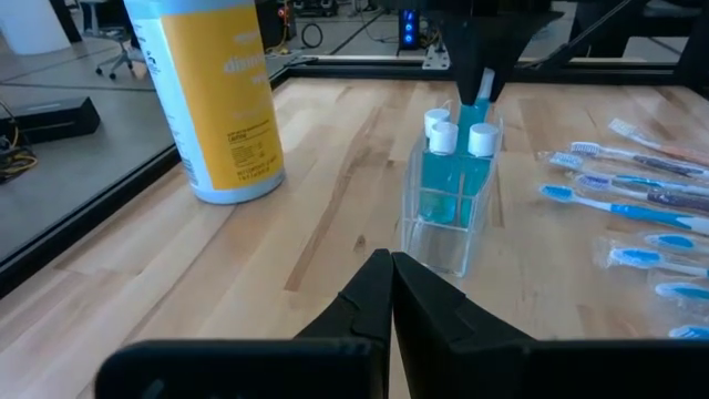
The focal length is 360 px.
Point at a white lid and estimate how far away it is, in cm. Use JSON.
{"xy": [443, 139], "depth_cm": 30.8}
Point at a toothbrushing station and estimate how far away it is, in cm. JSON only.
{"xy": [449, 239], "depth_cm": 34.7}
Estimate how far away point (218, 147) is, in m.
0.364
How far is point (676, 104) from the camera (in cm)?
55.1
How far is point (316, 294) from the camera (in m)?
0.311
